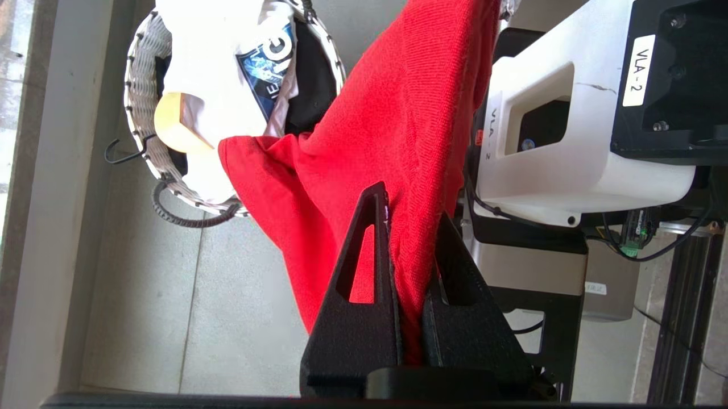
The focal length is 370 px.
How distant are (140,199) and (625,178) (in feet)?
3.376

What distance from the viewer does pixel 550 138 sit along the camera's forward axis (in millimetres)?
449

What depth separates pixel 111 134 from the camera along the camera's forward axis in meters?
0.887

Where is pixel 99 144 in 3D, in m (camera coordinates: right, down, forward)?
(-0.614, -0.154, 0.853)

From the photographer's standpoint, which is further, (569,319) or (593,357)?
(593,357)

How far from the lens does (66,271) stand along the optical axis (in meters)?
0.816

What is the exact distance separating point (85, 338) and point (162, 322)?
18.6 centimetres

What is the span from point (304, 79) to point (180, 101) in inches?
8.30

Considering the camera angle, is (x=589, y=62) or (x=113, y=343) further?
(x=113, y=343)

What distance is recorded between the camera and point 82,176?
81.1cm

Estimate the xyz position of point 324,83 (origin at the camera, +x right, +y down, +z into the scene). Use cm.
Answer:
(-6.8, -21.8, 63.7)

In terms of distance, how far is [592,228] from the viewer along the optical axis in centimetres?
47.9

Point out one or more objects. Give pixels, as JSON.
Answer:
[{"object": "garment", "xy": [392, 113]}]

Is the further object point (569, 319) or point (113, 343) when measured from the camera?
point (113, 343)

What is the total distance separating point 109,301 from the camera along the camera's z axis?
3.126 feet

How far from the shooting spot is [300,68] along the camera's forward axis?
631 millimetres

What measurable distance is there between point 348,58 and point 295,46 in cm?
38.7

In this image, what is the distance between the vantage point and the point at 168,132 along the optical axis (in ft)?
2.061
